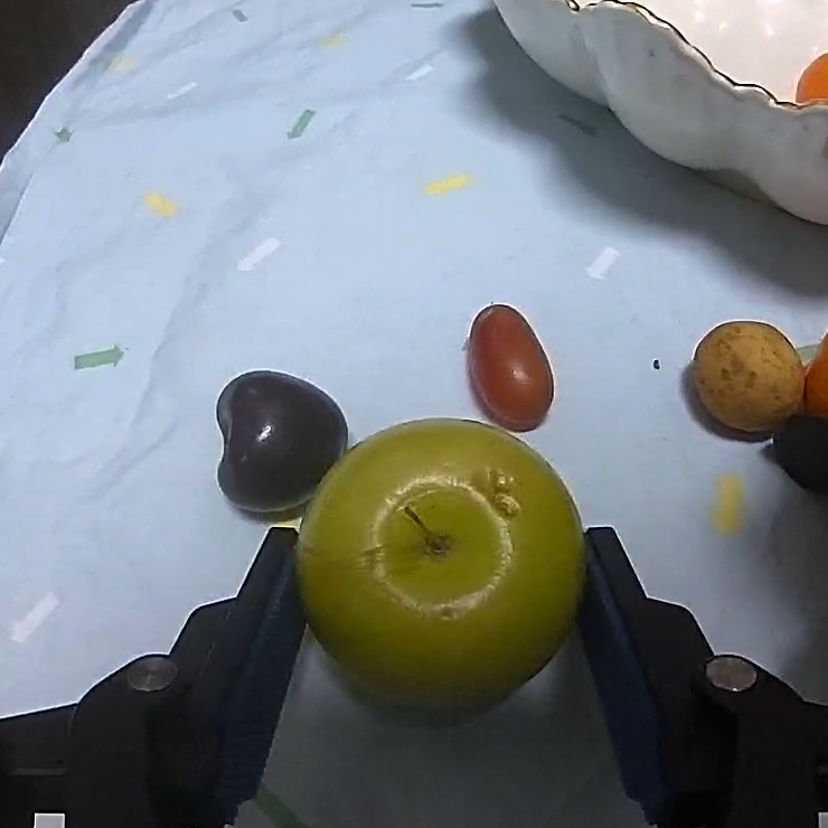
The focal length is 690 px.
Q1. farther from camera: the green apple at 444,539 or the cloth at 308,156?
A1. The cloth.

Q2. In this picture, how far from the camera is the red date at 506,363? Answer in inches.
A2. 6 in.

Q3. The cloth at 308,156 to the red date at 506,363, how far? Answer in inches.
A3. 4 in.

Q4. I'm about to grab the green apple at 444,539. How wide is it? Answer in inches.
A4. 2 in.

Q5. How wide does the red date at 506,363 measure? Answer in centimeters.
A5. 2 cm.

